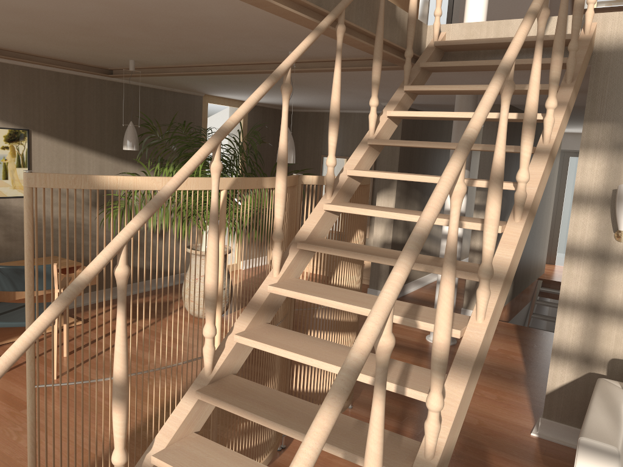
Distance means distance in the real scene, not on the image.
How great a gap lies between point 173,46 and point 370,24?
165 cm

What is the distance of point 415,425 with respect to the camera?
3.62 meters

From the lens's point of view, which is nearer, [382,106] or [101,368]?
[101,368]

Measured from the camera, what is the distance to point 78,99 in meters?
5.40

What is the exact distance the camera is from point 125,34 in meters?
3.66

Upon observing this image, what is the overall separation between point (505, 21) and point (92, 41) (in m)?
2.93

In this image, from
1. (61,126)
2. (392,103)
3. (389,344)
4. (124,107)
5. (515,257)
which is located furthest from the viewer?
(124,107)

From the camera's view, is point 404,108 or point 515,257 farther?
point 404,108

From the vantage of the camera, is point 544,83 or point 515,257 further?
point 544,83

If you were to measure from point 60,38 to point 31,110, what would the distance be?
1309 mm

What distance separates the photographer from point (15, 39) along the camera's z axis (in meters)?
4.17

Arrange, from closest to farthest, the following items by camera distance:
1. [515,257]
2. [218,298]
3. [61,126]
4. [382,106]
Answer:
[515,257] < [218,298] < [61,126] < [382,106]

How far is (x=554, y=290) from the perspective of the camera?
8.44 m

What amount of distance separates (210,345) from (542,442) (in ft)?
8.31

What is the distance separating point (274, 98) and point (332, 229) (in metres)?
4.06

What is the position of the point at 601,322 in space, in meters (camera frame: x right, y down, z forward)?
(1.81, 0.55, 3.36)

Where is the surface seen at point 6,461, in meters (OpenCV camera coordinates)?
(-1.66, 1.24, 2.94)

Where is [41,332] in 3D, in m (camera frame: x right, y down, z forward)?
(-0.76, 0.28, 1.51)

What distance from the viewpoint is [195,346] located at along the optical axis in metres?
4.78

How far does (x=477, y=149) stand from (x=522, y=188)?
1.55 ft

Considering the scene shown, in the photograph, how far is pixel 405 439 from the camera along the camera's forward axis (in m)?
1.80

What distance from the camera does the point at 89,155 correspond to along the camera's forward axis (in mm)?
5584

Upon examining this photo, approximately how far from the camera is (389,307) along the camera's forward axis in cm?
119
